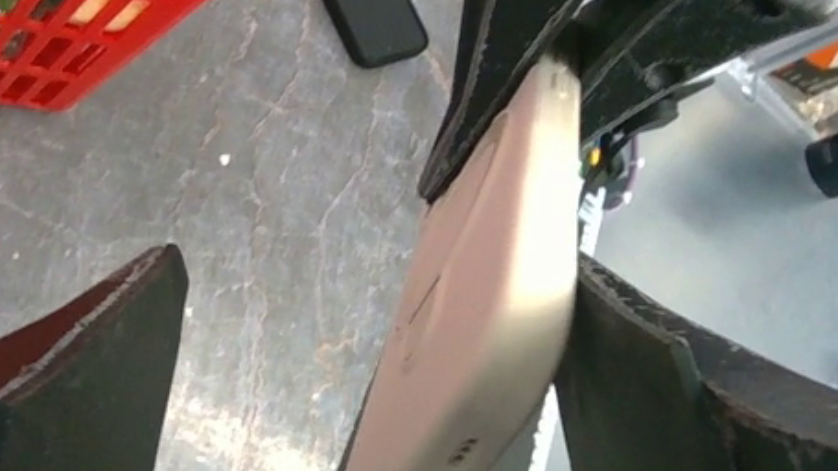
The off-center distance of the cream phone case seen at 476,344 from the gripper centerline is 1.7cm right.
